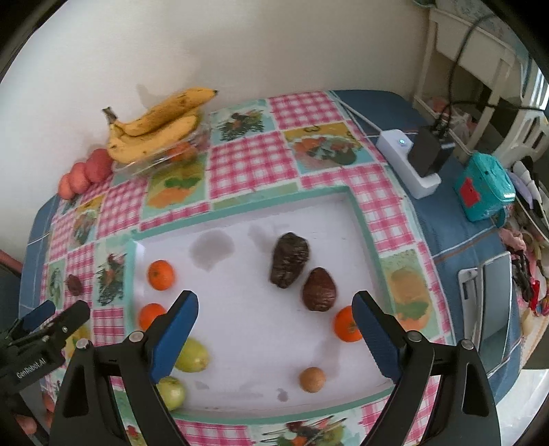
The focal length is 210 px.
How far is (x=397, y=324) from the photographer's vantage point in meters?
0.07

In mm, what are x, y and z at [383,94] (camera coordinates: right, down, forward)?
(258, -333, 363)

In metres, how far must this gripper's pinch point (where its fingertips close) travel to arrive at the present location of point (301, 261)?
0.08

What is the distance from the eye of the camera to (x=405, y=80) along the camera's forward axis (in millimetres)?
337

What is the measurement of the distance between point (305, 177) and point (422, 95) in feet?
1.43

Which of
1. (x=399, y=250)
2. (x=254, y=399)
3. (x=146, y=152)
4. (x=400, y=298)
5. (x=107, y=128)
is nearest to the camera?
(x=254, y=399)

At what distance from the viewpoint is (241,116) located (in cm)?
35.7

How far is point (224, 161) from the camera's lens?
0.30 meters

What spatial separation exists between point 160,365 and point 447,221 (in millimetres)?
338

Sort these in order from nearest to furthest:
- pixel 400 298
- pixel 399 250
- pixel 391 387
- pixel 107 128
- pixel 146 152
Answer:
pixel 391 387 < pixel 400 298 < pixel 399 250 < pixel 146 152 < pixel 107 128

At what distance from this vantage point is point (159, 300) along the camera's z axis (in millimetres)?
228

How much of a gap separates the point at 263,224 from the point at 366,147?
199mm

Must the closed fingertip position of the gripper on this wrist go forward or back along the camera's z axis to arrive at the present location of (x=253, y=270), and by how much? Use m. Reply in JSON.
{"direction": "forward", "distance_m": 0.100}

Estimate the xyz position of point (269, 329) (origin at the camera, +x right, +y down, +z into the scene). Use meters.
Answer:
(-0.004, 0.096, 0.202)

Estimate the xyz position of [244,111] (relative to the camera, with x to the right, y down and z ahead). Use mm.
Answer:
(-58, -244, 361)

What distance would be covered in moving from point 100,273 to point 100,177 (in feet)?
0.76

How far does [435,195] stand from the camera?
0.24m

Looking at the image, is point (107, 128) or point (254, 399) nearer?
point (254, 399)

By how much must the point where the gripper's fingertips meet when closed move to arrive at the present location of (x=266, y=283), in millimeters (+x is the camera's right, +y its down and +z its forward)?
(-8, 14, 93)

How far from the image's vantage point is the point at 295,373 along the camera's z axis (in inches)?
7.08

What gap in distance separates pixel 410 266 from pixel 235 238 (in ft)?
0.70

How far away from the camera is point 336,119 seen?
0.33 meters

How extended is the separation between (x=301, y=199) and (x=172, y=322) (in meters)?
0.20

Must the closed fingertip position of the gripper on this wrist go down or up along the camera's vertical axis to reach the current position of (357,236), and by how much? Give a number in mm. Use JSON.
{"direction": "up", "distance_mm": 35}

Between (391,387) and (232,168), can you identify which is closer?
(391,387)

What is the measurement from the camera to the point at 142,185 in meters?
0.32

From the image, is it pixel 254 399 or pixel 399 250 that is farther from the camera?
pixel 399 250
